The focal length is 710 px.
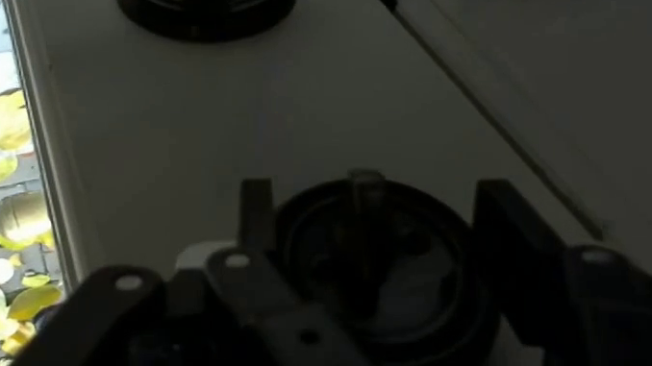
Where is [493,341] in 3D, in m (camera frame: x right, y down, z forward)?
(0.038, 0.036, 0.170)

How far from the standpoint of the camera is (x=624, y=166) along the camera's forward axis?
0.223 meters

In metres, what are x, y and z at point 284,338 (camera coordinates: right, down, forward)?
(-0.006, 0.021, 0.097)

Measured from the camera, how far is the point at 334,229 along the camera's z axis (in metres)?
0.178

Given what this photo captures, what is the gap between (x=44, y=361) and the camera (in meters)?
0.096

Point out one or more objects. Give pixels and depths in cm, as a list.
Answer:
- lock [370,242]: 17.0 cm

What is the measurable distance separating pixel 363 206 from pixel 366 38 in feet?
0.330

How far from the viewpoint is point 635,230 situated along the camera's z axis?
204 millimetres

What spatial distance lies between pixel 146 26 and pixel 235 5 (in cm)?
3.3

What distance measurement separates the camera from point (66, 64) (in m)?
0.229

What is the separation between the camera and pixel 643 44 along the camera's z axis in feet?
0.886

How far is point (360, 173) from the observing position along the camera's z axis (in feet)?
0.588

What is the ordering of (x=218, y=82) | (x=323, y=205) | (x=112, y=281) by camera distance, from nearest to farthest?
(x=112, y=281)
(x=323, y=205)
(x=218, y=82)

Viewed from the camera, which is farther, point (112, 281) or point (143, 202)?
point (143, 202)

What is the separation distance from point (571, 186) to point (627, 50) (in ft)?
0.268

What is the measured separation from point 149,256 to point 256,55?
9.0 cm

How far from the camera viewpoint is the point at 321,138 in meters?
0.220
